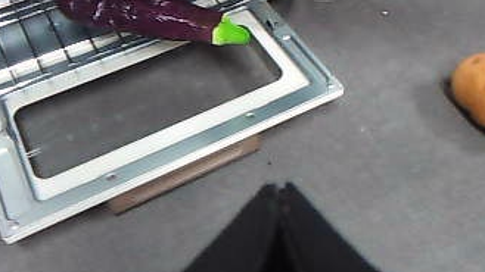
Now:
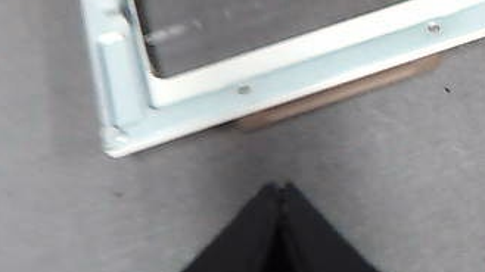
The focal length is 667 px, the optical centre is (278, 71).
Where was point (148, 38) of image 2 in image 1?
[29, 152]
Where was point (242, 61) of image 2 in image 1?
[109, 157]
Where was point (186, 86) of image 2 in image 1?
[64, 181]
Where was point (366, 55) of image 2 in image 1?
[203, 141]
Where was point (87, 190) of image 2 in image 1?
out of view
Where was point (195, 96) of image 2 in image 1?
[73, 187]
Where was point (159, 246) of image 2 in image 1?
out of view
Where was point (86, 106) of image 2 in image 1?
out of view
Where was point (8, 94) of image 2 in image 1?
out of view
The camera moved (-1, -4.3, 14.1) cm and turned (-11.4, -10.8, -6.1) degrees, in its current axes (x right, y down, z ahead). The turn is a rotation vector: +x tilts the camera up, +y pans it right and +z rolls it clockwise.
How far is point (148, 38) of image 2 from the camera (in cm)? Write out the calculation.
Same point in image 1: (29, 152)
Lens distortion: small
With the camera's turn undone = (29, 152) rotated by (11.4, 10.8, 6.1) degrees = (165, -1)
Disparity in y = -1 - 38 = -39 px
Pixels from centre = -1 - 71 = -72 px
Depth = (focal length * move down - pixels from centre * move ahead) / disparity = (667 * (-4.3) - (-72) * 14.1) / (-39) = (-2868.1 - (-1015.2)) / (-39) = -1852.9 / (-39) = 47.5 cm
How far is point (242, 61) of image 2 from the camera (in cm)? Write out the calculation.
Same point in image 1: (109, 157)
Lens distortion: small
With the camera's turn undone = (109, 157) rotated by (11.4, 10.8, 6.1) degrees = (238, 12)
Disparity in y = 12 - 61 = -49 px
Pixels from centre = 12 - 71 = -59 px
Depth = (focal length * move down - pixels from centre * move ahead) / disparity = (667 * (-4.3) - (-59) * 14.1) / (-49) = (-2868.1 - (-831.9)) / (-49) = -2036.2 / (-49) = 41.6 cm
